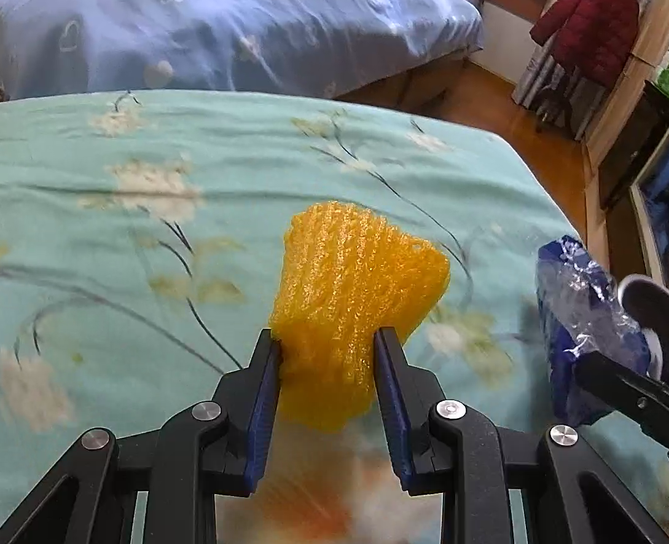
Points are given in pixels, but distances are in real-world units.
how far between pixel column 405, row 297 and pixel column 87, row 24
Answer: 16.6 in.
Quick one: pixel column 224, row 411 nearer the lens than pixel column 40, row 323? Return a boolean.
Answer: True
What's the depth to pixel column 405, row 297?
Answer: 4.8 in.
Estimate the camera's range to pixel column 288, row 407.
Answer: 4.8 in.
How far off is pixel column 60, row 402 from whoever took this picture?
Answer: 4.7 in.
